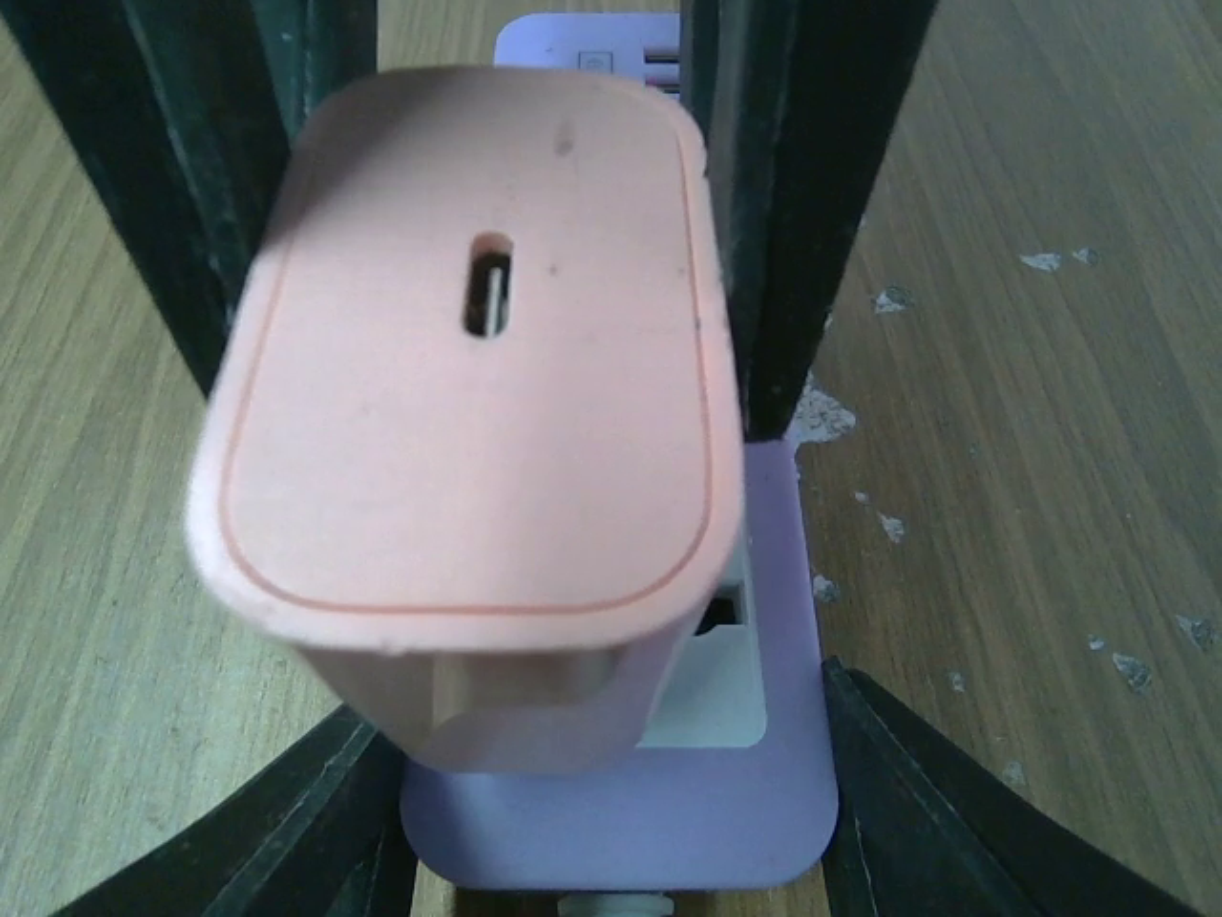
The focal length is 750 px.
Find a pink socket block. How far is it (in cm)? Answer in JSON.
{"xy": [485, 526], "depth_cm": 3.5}
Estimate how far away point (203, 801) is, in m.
0.11
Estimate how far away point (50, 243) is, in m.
0.16
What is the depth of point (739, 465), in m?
0.04
